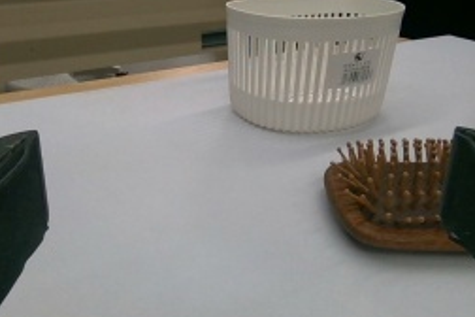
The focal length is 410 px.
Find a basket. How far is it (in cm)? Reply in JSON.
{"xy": [311, 42], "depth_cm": 31.3}
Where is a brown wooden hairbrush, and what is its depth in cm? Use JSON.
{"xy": [383, 182], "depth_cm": 23.4}
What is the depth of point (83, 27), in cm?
144.3
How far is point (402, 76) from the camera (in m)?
0.493
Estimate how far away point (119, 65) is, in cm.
155.9
